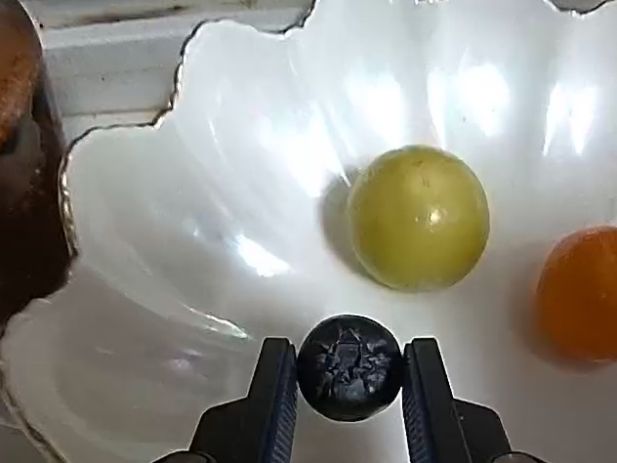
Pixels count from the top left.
### When rendering a z-buffer whose values increase with distance from the camera, which has the larger value, the yellow-green round fruit at column 417, row 211 or the blueberry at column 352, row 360?
a) the blueberry
b) the yellow-green round fruit
b

### Would turning the camera right reduce the error in centring the white scalloped plate at column 206, row 220?
a) yes
b) no
b

### If an ultrasonic sensor beside the lens pinged both, which echo would return first: the yellow-green round fruit at column 417, row 211 or the blueberry?
a) the yellow-green round fruit
b) the blueberry
b

